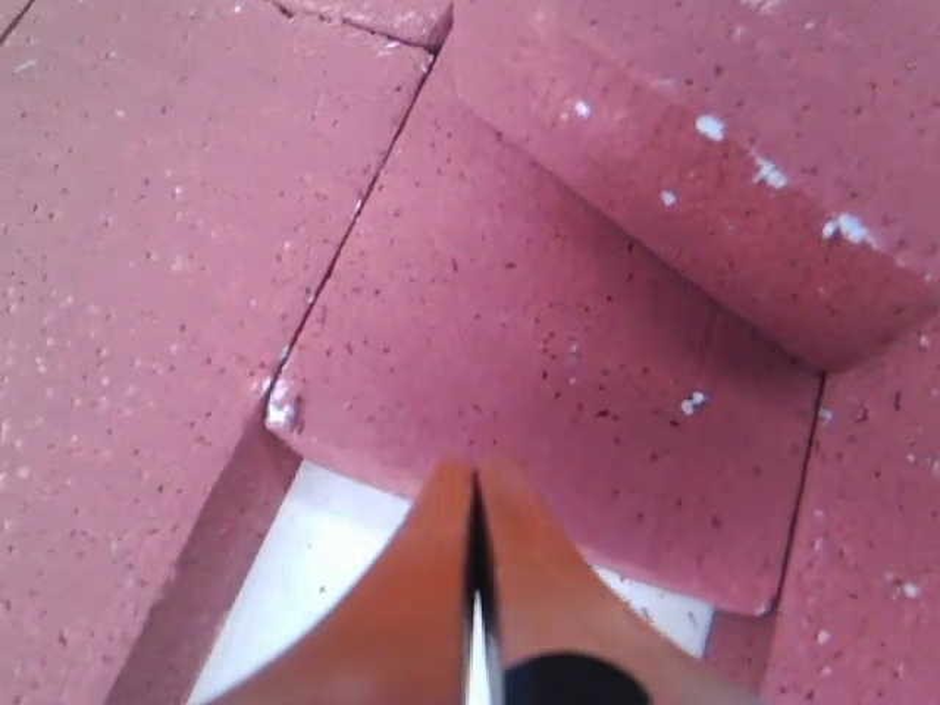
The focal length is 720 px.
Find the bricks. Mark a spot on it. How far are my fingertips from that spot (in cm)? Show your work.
Where the fingertips would meet: at (477, 512), depth ≈ 12.0 cm
Bricks: at (529, 322), depth ≈ 17.5 cm
Ahead = object depth - fingertip depth = 17.5 - 12.0 = 5.5 cm
Right of the fingertips ≈ 1.3 cm
Down from the fingertips ≈ -3.1 cm
Total distance = √(ahead² + right² + down²) = √(5.5² + 1.3² + (-3.1)²) = 6.4 cm
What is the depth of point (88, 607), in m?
0.153
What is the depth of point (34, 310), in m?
0.179
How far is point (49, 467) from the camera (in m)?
0.164
